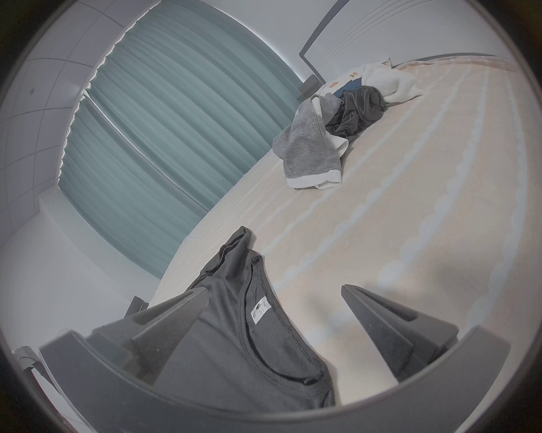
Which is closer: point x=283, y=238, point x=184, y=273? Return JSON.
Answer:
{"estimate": "point x=283, y=238"}
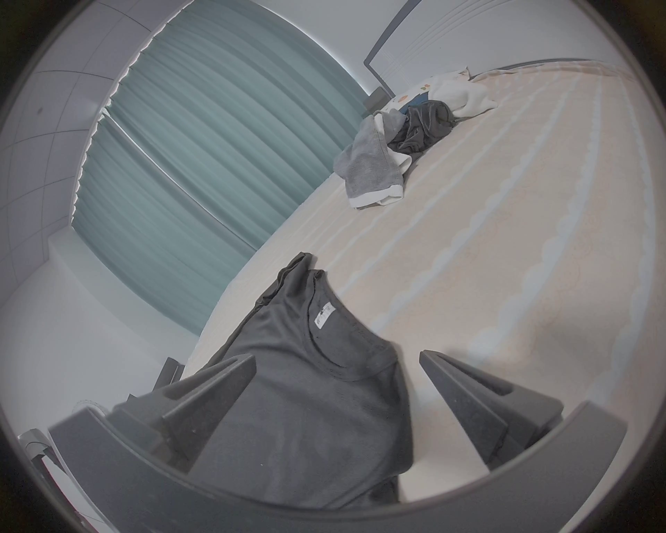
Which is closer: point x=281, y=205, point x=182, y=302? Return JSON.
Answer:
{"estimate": "point x=281, y=205"}
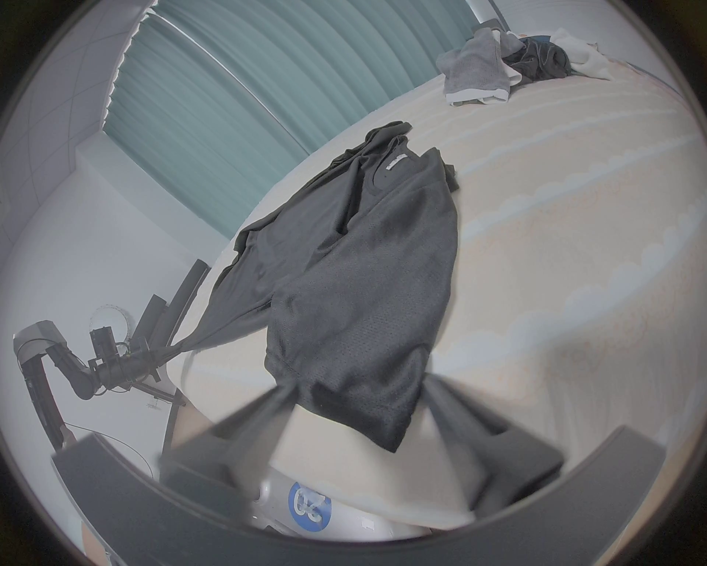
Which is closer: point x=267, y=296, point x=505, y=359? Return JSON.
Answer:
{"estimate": "point x=505, y=359"}
